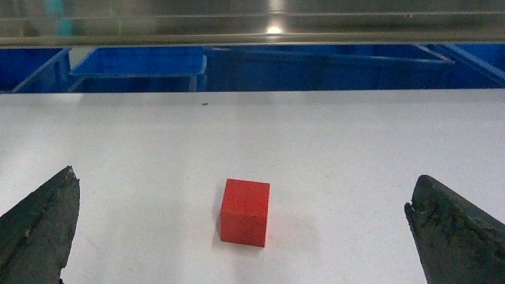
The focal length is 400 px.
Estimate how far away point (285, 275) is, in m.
0.293
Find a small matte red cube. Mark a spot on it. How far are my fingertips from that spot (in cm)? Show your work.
Where the fingertips would meet: at (244, 187), depth: about 10.1 cm
Small matte red cube: at (244, 212), depth: about 30.1 cm
Forward = object depth - fingertip depth = 30.1 - 10.1 = 20.0 cm
Right of the fingertips: about 1.8 cm
Down from the fingertips: about 6.4 cm
Distance = sqrt(forward^2 + right^2 + down^2) = sqrt(20.0^2 + 1.8^2 + 6.4^2) = 21.1 cm
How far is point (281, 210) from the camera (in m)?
0.345
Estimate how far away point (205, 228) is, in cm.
33.2
